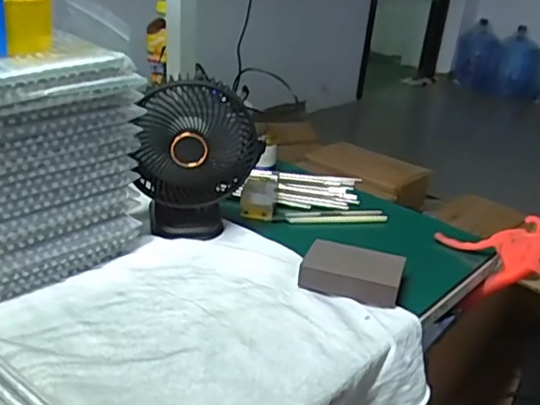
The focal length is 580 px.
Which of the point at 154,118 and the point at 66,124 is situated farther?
the point at 154,118

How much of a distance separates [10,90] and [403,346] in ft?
1.343

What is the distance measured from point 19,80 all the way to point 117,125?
0.369 feet

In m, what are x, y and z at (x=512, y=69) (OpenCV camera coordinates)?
(1.070, -0.588, 2.623)

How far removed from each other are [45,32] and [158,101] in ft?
0.431

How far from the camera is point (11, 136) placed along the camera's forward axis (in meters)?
0.505

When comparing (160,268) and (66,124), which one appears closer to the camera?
(66,124)

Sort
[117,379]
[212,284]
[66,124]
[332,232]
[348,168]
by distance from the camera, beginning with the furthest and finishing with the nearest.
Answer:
[348,168]
[332,232]
[212,284]
[66,124]
[117,379]

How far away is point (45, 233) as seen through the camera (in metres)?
0.567

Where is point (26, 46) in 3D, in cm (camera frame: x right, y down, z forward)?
(-23.5, -15.0, 54.6)

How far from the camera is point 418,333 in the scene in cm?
54.7

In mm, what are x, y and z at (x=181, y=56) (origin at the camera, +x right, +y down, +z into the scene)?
(-132, -218, 859)

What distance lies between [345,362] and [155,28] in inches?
27.09

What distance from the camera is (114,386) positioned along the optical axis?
458mm

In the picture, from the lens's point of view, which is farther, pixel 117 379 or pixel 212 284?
pixel 212 284

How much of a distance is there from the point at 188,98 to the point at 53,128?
0.509 ft

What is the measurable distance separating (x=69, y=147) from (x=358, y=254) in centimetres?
31.6

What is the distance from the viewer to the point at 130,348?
19.81 inches

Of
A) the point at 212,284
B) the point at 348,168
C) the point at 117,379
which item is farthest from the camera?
the point at 348,168

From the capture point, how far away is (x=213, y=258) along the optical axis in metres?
0.631

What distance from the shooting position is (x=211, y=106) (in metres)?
0.647

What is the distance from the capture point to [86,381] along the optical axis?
0.458m

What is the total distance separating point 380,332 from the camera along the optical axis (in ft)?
1.750
